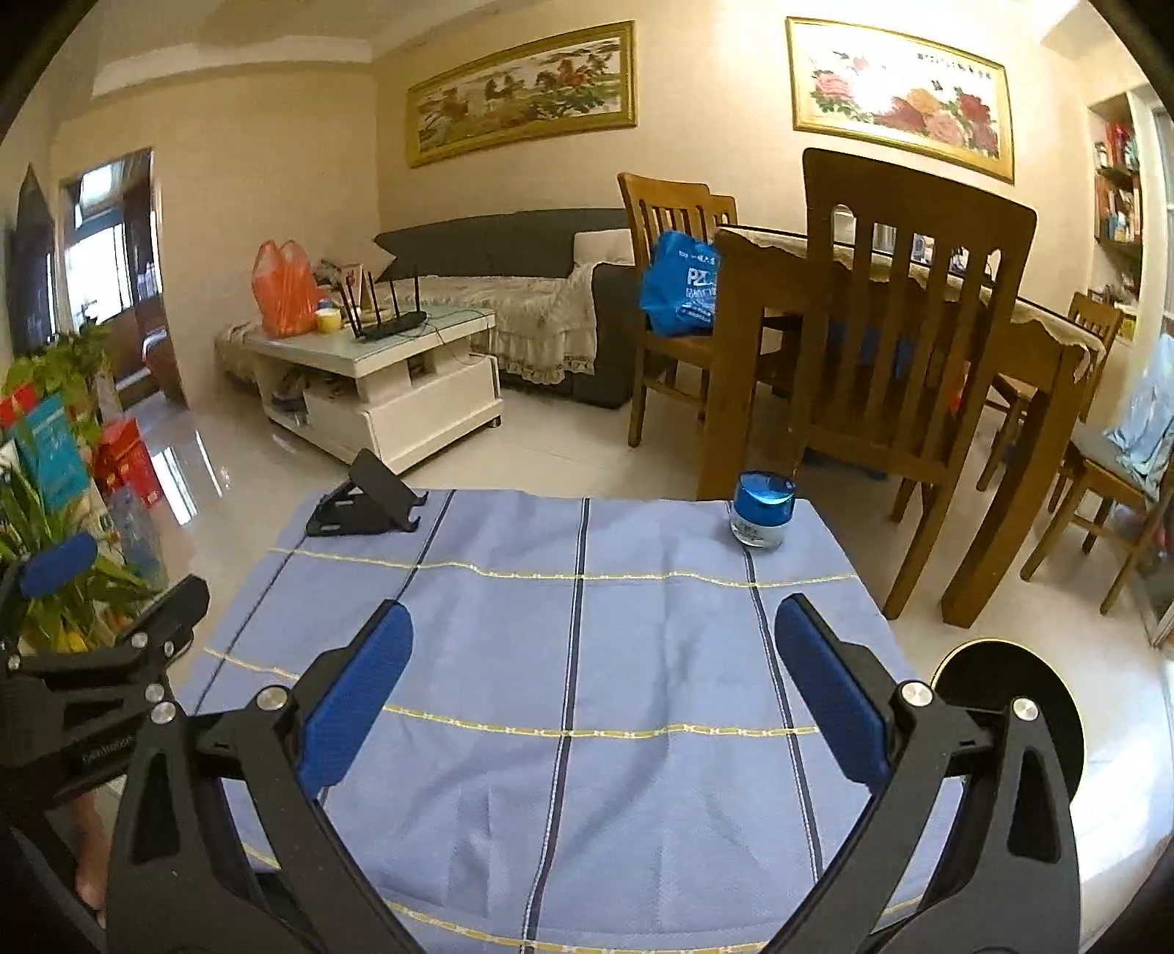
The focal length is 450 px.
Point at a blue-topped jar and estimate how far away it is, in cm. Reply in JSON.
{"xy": [764, 501], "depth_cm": 41.9}
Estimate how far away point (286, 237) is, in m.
2.515
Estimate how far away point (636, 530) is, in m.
0.458
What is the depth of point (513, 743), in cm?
26.6
